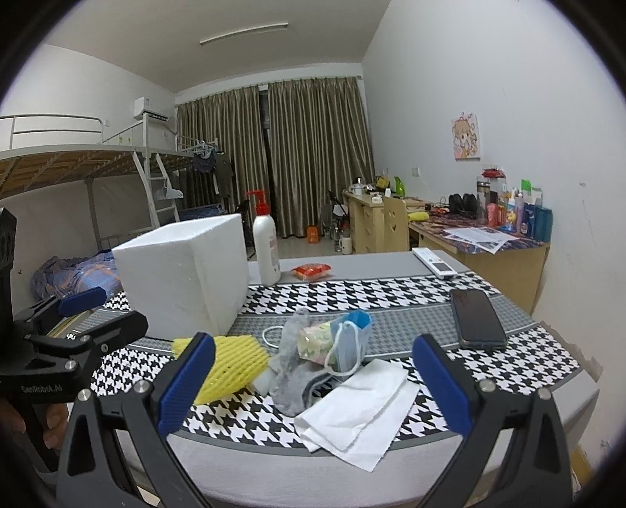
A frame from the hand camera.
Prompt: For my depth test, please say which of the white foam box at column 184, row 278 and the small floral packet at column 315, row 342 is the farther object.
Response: The white foam box.

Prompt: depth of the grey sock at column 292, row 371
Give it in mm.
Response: 239 mm.

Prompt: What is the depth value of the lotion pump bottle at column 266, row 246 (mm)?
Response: 477 mm.

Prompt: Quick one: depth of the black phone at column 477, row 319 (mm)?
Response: 295 mm.

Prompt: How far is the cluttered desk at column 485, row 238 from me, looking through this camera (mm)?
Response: 714 mm.

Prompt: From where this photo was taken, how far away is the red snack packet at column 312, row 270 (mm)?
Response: 504 mm.

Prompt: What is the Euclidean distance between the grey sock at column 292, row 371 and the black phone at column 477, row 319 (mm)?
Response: 279 mm.

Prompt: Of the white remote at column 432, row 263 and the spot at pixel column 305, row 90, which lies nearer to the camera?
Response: The white remote at column 432, row 263.

